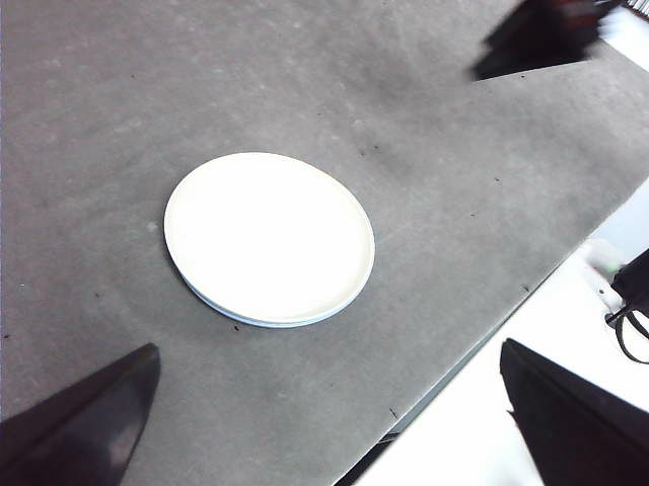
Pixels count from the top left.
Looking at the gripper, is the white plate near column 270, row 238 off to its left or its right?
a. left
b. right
a
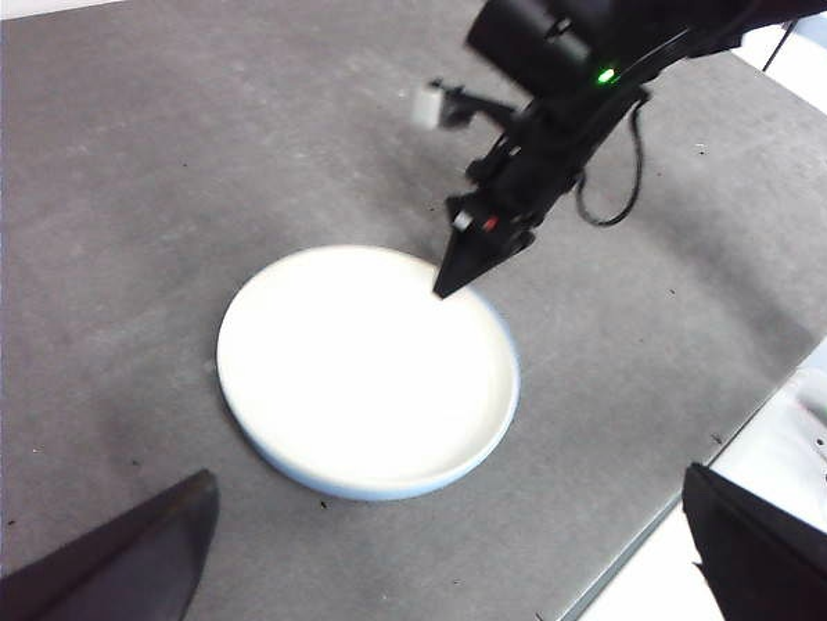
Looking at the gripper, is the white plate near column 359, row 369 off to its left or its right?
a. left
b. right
a
